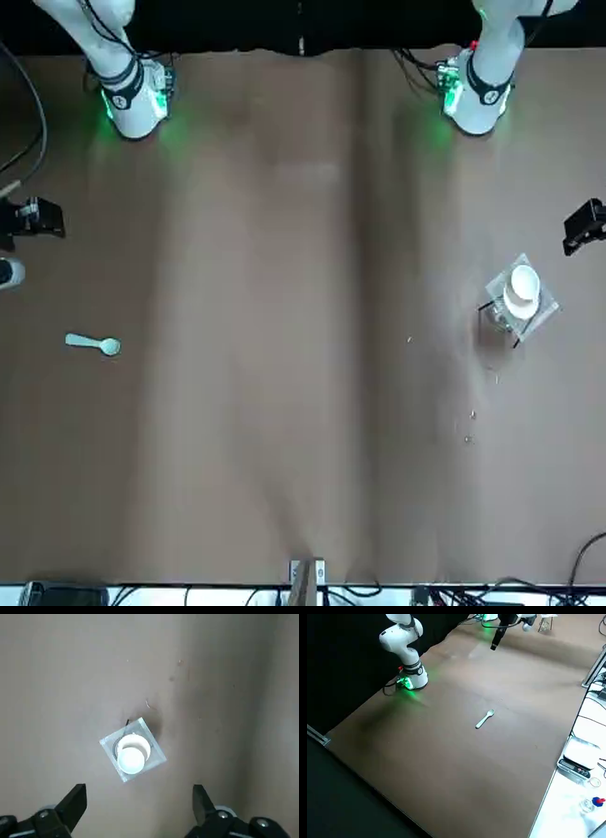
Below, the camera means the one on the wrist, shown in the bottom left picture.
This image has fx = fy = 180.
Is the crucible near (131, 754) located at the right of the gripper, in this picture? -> no
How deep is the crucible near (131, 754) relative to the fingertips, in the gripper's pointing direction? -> It's 0.274 m.
